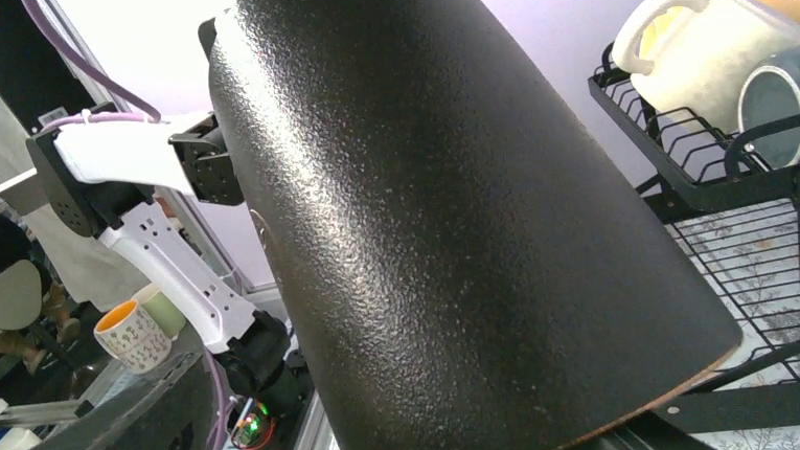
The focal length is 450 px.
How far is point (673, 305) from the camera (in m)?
0.067
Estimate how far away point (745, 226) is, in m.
0.547
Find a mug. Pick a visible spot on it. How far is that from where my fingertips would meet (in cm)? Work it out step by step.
Where the fingertips would meet: pixel (367, 374), depth ≈ 9.5 cm
Mug: pixel (130, 336), depth ≈ 82.9 cm
Forward = object depth - fingertip depth = 82.9 - 9.5 = 73.4 cm
Right of the fingertips ≈ -42.6 cm
Down from the fingertips ≈ 19.2 cm
Straight-line distance = √(forward² + right² + down²) = √(73.4² + (-42.6)² + 19.2²) = 87.0 cm
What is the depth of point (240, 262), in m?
0.947
